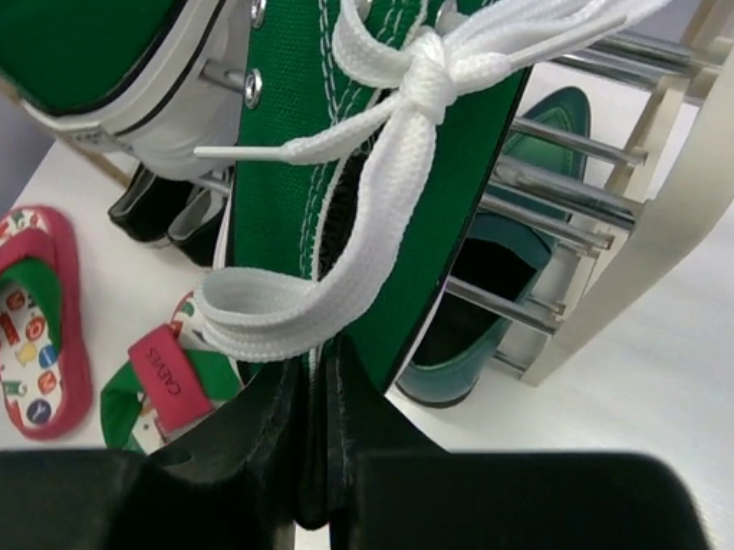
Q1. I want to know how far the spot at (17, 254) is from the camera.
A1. 21.1 inches

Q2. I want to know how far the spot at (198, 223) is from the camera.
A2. 19.4 inches

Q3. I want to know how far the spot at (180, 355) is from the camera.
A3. 18.7 inches

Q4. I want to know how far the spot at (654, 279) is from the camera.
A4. 7.4 inches

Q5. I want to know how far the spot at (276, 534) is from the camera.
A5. 2.6 inches

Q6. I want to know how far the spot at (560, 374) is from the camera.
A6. 19.5 inches

